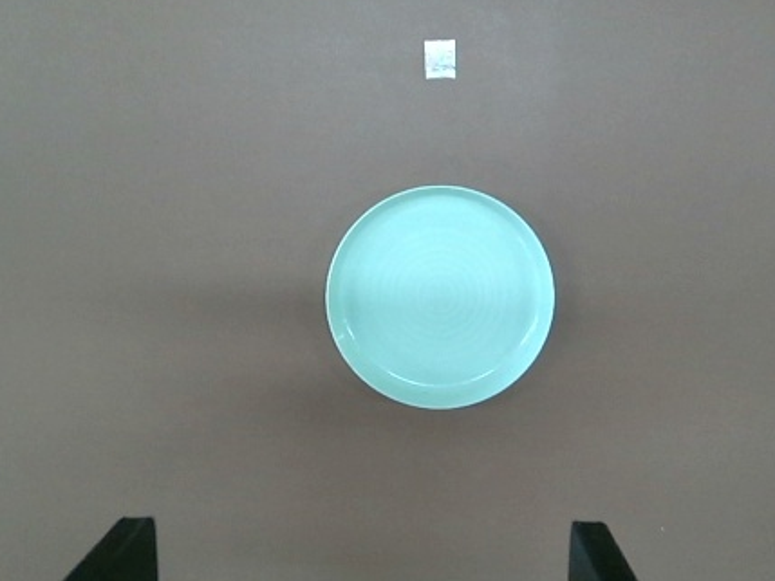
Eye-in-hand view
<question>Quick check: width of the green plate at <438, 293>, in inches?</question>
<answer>~7 in.</answer>
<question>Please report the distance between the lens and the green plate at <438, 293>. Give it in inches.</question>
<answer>~23 in.</answer>
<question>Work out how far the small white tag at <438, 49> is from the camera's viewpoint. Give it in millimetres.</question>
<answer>~548 mm.</answer>
